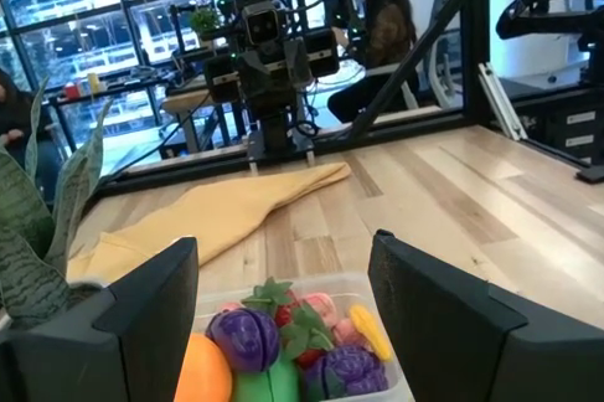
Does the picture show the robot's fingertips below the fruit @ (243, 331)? No.
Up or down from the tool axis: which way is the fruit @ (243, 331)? Go down.
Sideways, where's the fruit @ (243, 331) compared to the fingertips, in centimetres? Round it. Approximately 1 cm to the left.
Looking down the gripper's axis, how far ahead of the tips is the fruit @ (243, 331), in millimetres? Something like 99 mm.
